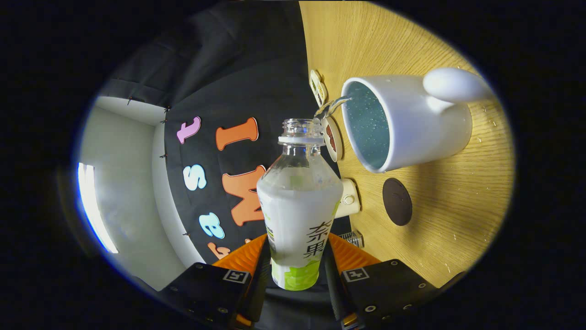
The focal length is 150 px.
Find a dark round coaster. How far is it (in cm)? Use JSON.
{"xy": [395, 195], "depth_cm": 22.8}
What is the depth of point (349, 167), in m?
0.523
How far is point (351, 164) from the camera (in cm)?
48.2
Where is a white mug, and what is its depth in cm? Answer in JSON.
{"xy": [405, 112], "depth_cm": 5.7}
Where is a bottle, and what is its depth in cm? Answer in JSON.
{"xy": [300, 184], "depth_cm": 8.6}
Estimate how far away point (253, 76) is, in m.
0.792
